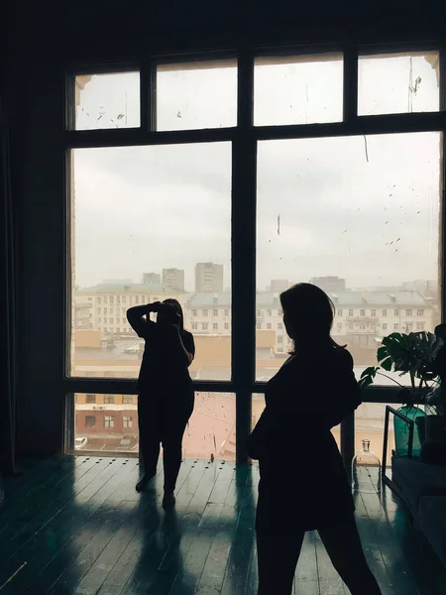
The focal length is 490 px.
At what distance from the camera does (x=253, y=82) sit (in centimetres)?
432

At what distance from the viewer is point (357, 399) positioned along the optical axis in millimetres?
1521

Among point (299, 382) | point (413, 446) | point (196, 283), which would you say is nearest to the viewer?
point (299, 382)

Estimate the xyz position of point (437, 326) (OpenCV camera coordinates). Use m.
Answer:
(1.56, 0.21, 3.60)

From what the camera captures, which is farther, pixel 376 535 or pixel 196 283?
pixel 196 283

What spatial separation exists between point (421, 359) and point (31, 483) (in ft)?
10.1

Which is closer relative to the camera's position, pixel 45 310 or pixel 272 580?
pixel 272 580

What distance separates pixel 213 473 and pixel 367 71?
3.61 metres

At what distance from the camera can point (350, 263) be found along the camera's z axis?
4250 millimetres

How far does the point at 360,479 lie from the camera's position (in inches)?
153

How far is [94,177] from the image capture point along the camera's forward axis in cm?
456

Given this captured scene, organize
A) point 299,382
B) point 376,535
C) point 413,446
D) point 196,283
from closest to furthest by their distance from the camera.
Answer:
point 299,382 < point 376,535 < point 413,446 < point 196,283

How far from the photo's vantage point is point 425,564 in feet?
8.59

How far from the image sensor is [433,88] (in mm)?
4125

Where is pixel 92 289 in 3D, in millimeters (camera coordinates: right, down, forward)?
(-1203, -78, 4562)

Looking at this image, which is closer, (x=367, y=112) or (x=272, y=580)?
(x=272, y=580)

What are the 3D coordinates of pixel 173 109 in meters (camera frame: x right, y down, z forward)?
(-0.44, -1.69, 4.44)

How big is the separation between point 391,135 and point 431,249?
1.02 metres

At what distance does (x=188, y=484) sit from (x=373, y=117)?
11.0 ft

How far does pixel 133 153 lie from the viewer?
14.8 feet

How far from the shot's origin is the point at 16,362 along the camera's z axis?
14.8 ft

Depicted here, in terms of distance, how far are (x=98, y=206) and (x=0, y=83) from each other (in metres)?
1.33

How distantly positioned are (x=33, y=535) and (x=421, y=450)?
252 cm
